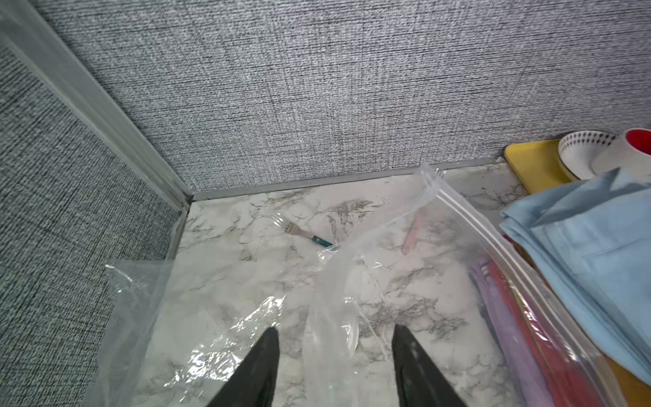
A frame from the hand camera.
In terms of distance to the camera, which is greater: the green-handled fork at <299, 231> or the spot at pixel <539, 332>?
A) the green-handled fork at <299, 231> B) the spot at pixel <539, 332>
A
Find the distance between the spot at pixel <328, 328> and the camera.
A) 911 mm B) 588 mm C) 379 mm
C
the spot at pixel <475, 118> vs the spot at pixel <277, 267>, which is further away
A) the spot at pixel <277, 267> B) the spot at pixel <475, 118>
B
Give me the direct distance from the spot at pixel <475, 118> to the spot at pixel <190, 105>.
A) 1189 mm B) 2384 mm C) 593 mm D) 296 mm
C
